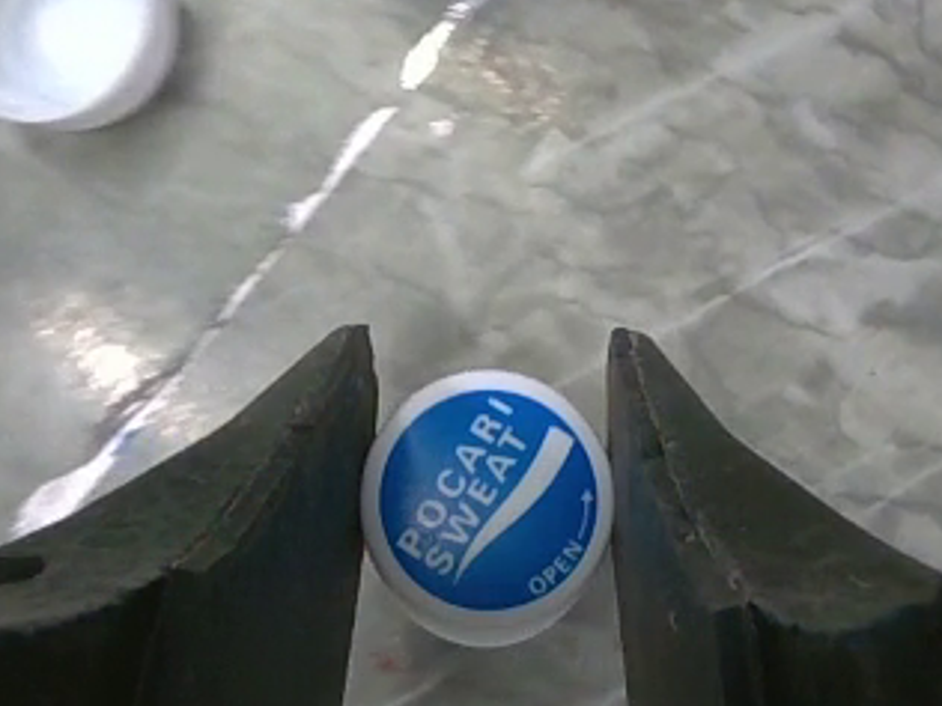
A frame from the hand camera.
Side to side, the width of the blue label at pixel (490, 490) is about 2.4 cm.
